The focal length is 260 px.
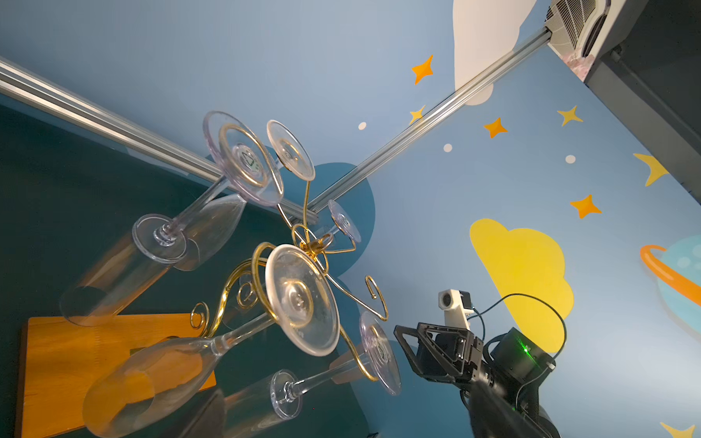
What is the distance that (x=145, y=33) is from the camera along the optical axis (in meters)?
0.392

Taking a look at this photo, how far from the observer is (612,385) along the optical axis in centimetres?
57.1

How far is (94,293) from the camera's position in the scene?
0.233 meters

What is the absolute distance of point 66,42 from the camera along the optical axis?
36.5cm

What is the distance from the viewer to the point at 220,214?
304 mm

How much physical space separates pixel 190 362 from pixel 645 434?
0.898 metres

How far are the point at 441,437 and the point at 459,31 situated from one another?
94.8 centimetres

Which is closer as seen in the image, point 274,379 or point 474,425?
point 474,425

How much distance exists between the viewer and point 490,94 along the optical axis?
77.5 centimetres

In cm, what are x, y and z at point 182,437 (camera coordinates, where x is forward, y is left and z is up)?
(6.4, 4.5, -5.4)

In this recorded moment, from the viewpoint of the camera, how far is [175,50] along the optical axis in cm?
42.3

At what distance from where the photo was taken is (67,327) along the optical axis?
29.4 centimetres

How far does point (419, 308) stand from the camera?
0.755 m

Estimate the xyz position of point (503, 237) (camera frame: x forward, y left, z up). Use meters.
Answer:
(0.703, -0.408, -0.049)

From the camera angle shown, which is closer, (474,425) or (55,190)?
(474,425)

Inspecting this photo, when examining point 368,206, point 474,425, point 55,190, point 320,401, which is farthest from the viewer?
point 368,206

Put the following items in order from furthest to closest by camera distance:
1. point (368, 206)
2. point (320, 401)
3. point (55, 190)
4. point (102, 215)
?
1. point (368, 206)
2. point (320, 401)
3. point (102, 215)
4. point (55, 190)

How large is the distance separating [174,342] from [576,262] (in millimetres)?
814

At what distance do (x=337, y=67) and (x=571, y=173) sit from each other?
61.5 centimetres

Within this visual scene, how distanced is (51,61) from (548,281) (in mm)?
1008

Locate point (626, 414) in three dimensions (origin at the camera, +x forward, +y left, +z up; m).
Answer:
(0.554, -0.611, -0.403)

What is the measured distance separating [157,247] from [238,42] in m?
0.379
